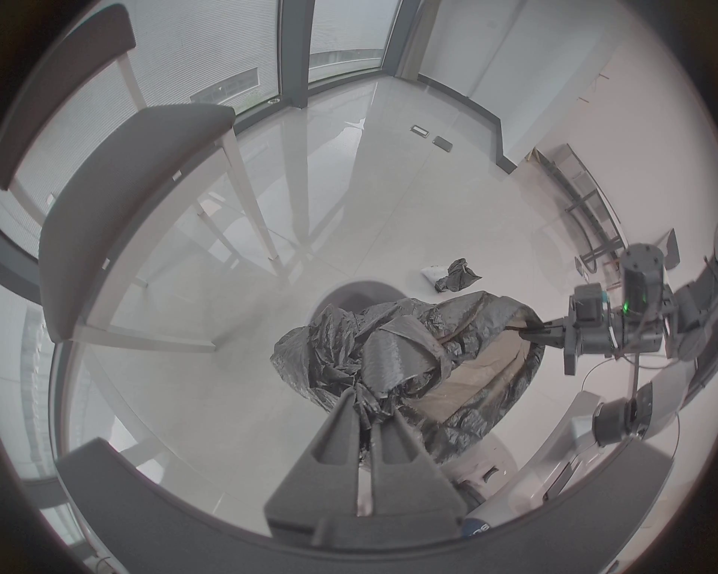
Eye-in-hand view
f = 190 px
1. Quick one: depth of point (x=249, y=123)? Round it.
About 73 cm.
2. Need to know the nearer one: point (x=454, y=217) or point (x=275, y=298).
Point (x=275, y=298).
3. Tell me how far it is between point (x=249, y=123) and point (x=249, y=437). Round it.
About 135 cm.
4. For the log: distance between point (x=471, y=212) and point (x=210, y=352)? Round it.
About 117 cm.
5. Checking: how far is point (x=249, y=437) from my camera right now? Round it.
About 40 cm.
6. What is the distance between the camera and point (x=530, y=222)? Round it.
About 96 cm.
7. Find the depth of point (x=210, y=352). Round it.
About 44 cm.
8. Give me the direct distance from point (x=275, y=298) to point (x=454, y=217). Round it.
About 80 cm.
